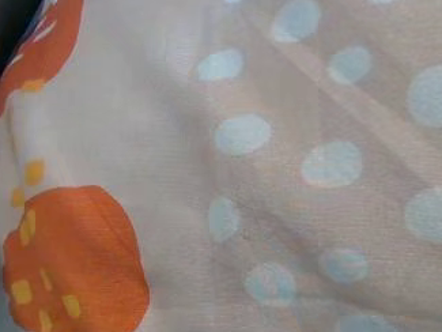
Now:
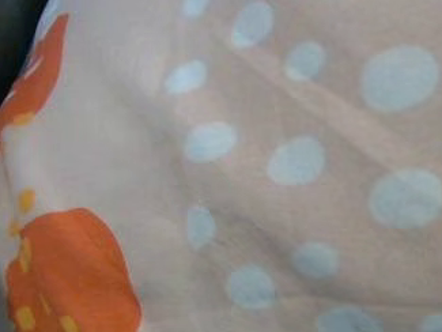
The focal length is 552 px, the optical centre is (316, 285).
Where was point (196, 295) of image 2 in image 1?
[211, 287]
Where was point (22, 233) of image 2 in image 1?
[26, 205]
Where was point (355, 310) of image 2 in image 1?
[378, 319]
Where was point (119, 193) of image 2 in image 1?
[137, 176]
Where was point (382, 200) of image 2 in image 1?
[418, 214]
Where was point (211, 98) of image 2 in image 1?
[246, 91]
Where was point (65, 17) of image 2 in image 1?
out of view
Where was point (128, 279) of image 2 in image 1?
[139, 263]
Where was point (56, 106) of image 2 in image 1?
[72, 77]
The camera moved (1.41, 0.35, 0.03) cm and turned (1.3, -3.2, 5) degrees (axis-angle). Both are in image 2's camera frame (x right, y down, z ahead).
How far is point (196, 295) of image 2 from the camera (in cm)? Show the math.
In image 1: (211, 287)
Lens distortion: small
Corrected for the turn = (211, 287) rotated by (-1.3, 3.2, -5) degrees = (244, 307)
Parallax in x = 244 − 196 = 48 px
Pixels from centre = 244 − 316 = -72 px
Depth = (focal length × move right − pixels from centre × move ahead) / parallax = (552 × 1.41 − (-72) × 0.03) / 48 = (778.32 − (-2.16)) / 48 = 780.48 / 48 = 16.3 cm
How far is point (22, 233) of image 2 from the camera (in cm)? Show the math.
In image 1: (26, 205)
Lens distortion: small
Corrected for the turn = (26, 205) rotated by (-1.3, 3.2, -5) degrees = (60, 243)
Parallax in x = 60 − 22 = 38 px
Pixels from centre = 60 − 316 = -256 px
Depth = (focal length × move right − pixels from centre × move ahead) / parallax = (552 × 1.41 − (-256) × 0.03) / 38 = (778.32 − (-7.68)) / 38 = 786 / 38 = 20.7 cm
